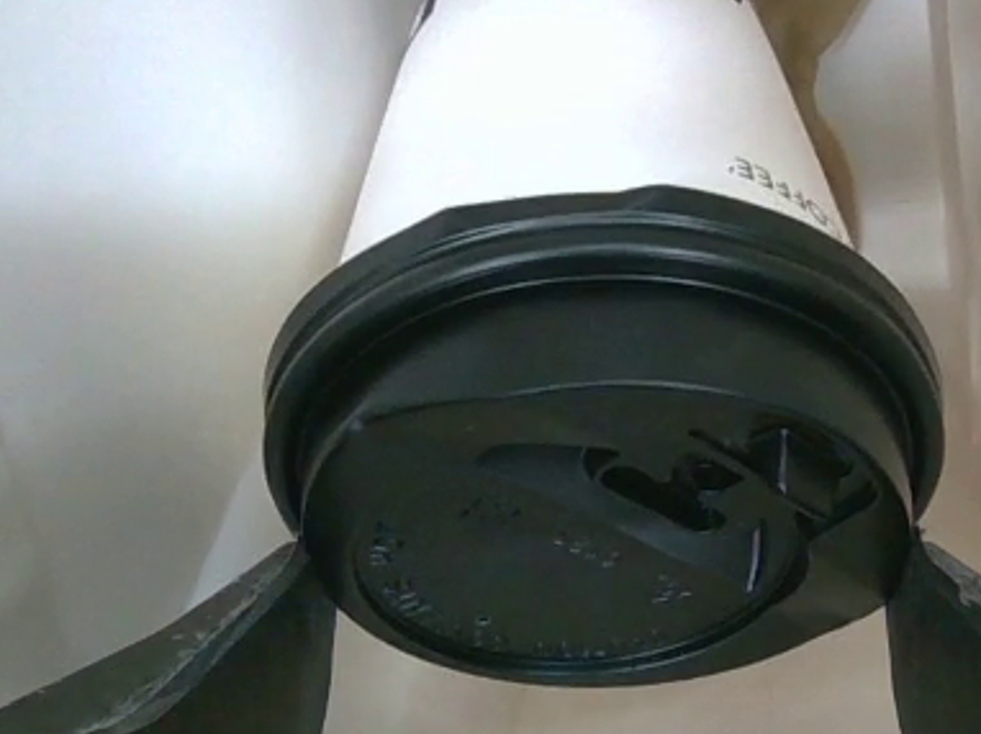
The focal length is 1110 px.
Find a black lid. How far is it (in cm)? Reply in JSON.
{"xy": [604, 442], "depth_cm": 12.2}
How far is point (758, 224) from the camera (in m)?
0.123
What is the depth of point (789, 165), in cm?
14.1
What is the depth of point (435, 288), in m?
0.120
